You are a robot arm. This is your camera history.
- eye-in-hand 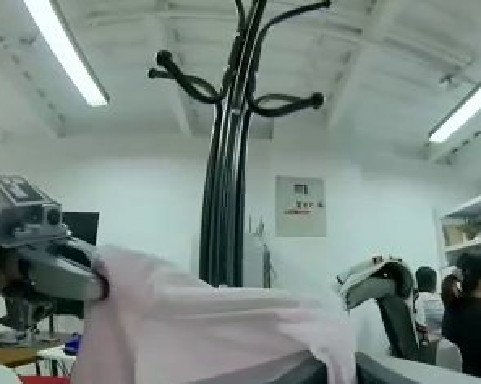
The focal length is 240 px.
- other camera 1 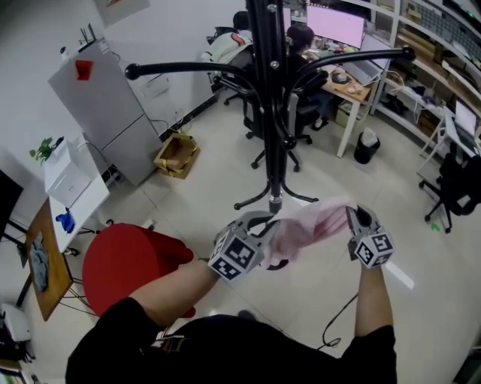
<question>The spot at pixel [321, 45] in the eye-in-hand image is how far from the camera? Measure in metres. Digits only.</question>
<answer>1.79</answer>
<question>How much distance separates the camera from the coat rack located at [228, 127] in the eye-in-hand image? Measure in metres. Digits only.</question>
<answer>0.36</answer>
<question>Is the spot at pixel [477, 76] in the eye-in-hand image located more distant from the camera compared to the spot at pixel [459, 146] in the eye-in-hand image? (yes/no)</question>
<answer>No</answer>
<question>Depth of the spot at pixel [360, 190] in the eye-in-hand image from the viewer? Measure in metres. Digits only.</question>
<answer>2.24</answer>
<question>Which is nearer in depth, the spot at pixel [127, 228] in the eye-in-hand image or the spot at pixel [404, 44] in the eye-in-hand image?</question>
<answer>spot at pixel [404, 44] in the eye-in-hand image</answer>
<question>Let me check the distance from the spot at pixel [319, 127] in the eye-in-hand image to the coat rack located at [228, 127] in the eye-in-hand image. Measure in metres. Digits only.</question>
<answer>2.42</answer>
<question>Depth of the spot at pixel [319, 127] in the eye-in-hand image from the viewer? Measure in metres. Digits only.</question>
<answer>2.55</answer>
